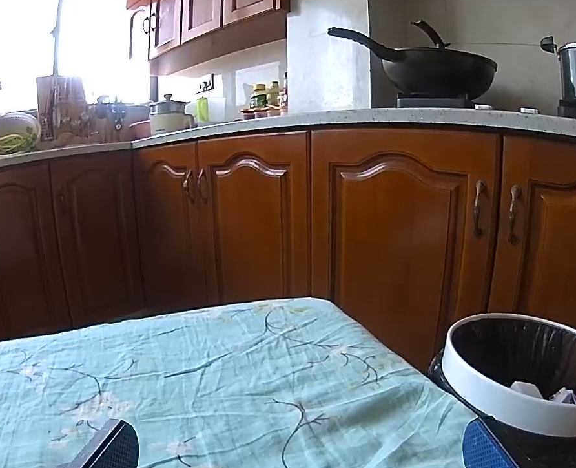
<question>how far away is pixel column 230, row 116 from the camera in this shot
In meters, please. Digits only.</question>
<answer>1.566</answer>
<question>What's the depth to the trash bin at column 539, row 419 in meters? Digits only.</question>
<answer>0.230</answer>
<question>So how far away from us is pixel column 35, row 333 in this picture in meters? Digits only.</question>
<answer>1.269</answer>
